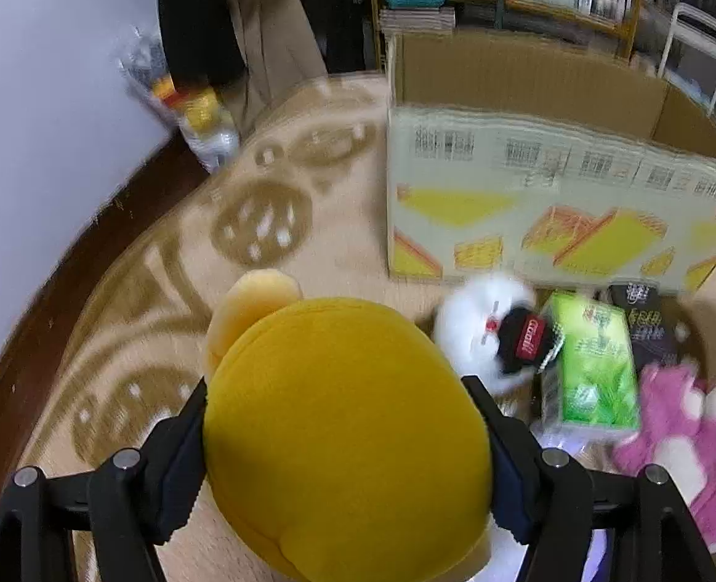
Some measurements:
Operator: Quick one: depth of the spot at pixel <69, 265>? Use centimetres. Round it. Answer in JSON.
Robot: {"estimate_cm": 80}
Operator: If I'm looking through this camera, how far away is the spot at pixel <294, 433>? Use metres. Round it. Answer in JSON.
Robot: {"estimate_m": 0.08}
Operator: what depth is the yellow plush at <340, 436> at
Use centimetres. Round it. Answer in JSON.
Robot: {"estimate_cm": 8}
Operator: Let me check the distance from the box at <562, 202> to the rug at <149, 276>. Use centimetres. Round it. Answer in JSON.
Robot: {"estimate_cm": 29}
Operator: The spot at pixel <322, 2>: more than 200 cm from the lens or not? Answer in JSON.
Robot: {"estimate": false}
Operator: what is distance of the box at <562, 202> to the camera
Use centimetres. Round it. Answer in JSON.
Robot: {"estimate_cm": 17}
